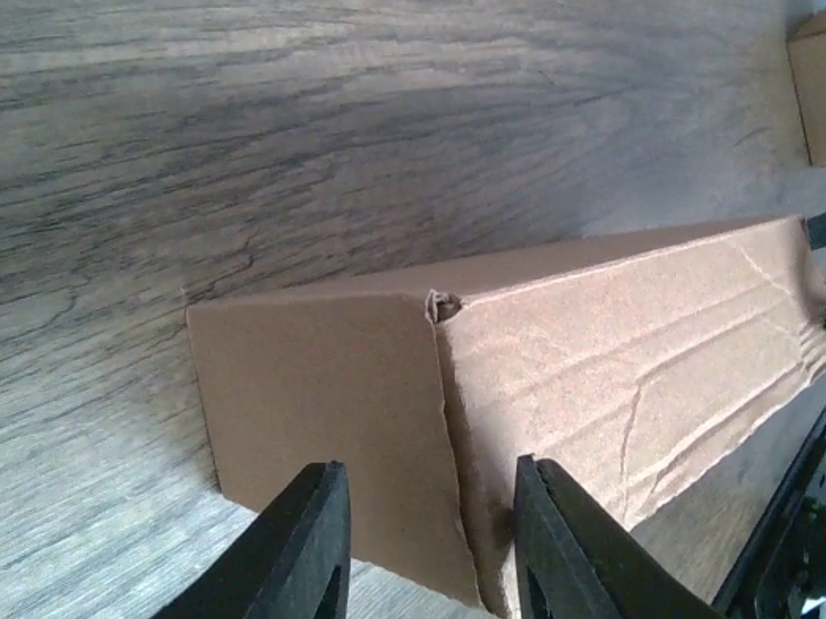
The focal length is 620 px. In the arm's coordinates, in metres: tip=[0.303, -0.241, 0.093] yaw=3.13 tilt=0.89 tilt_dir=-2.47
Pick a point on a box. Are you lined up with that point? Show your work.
Box: at (623, 357)
Going straight down, the gripper lands at: (418, 493)
Offset right in the image ≈ 0.048 m
Offset up in the image ≈ 0.020 m
Image right, in the arm's axes = (cos(yaw), sin(yaw)) = (cos(3.13), sin(3.13)) = (-1.000, 0.012)
Image up, in the arm's axes = (-sin(yaw), cos(yaw)) = (-0.012, -1.000)
Move = offset right × image right + offset up × image up = 0.048 × (-1.000, 0.012) + 0.020 × (-0.012, -1.000) = (-0.048, -0.019) m
Goal = tip + move = (0.303, -0.241) + (-0.048, -0.019) = (0.255, -0.260) m
Length of the move = √((-0.048)² + (-0.019)²) = 0.052 m
Lined up (within 0.02 m)? 0.052 ≥ 0.02, so no
